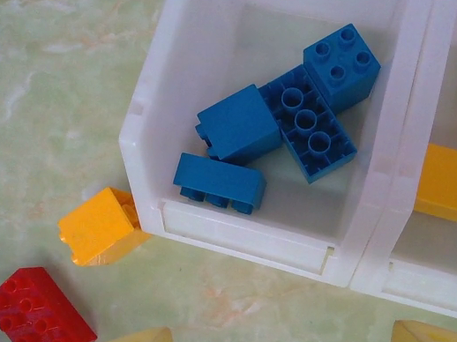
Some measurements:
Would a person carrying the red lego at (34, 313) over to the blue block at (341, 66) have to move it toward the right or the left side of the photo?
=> Right
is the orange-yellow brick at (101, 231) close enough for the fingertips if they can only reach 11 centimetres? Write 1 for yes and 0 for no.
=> 0
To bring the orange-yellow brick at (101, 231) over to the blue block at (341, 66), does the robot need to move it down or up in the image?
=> Up
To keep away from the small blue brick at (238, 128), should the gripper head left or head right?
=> Right
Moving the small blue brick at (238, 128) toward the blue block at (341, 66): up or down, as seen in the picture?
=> Up
